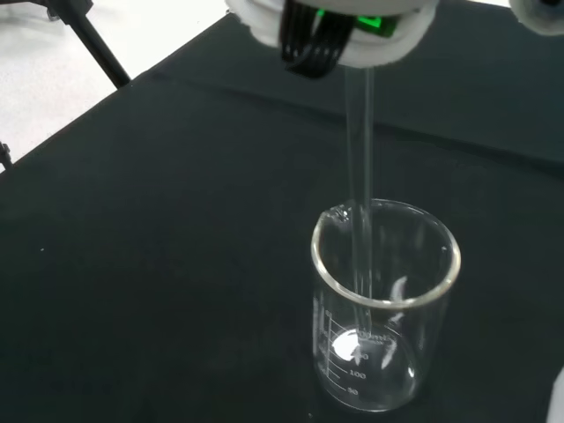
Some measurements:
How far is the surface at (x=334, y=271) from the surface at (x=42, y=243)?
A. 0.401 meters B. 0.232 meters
B. 0.232 meters

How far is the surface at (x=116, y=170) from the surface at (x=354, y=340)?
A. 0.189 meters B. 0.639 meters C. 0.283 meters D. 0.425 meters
C. 0.283 meters

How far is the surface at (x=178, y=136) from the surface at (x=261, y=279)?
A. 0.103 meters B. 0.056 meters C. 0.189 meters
C. 0.189 meters

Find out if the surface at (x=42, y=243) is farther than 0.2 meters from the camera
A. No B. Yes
B. Yes

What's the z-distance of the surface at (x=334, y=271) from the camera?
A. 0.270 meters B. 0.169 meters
A. 0.270 meters

